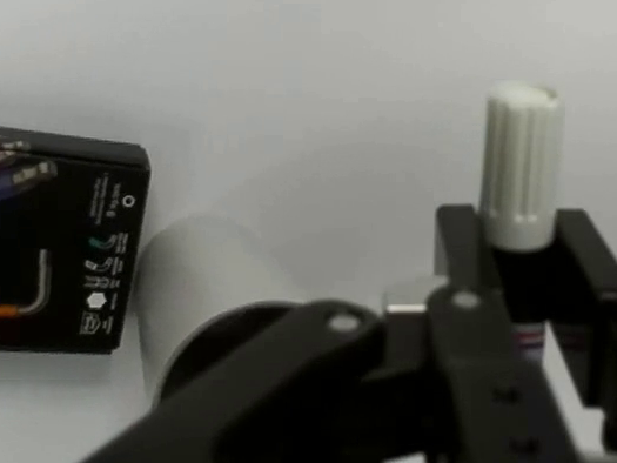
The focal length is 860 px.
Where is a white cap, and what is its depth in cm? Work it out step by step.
Location: (523, 132)
Endpoints: (514, 251), (527, 83)
Size in the image = sqrt((527 - 514)**2 + (251 - 83)**2) = 169 px
True size ~ 3.2 cm
Distance from the camera = focal length * true size / size in the image = 860 * 3.2 / 169 = 16.3 cm
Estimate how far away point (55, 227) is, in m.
0.386
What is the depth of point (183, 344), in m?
0.321
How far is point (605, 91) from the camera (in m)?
0.512
